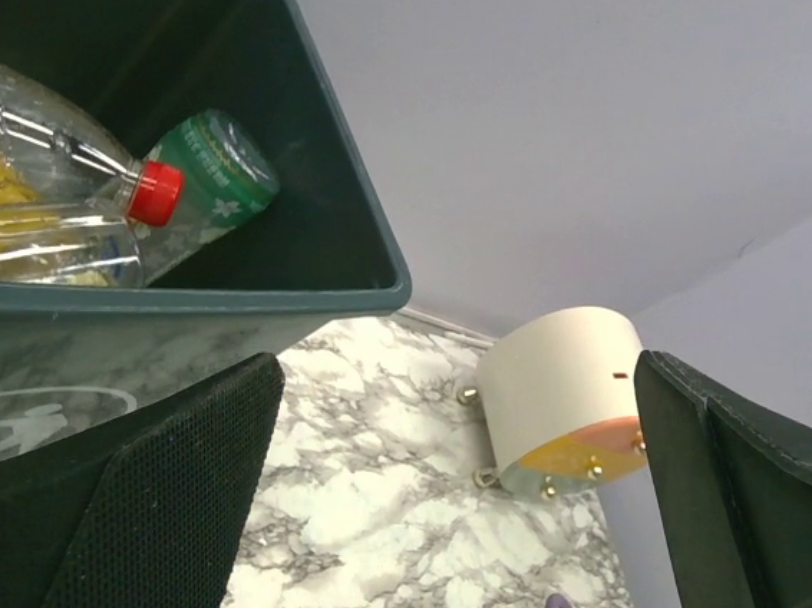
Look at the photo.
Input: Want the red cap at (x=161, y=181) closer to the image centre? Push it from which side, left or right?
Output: left
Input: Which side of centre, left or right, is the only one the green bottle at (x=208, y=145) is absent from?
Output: right
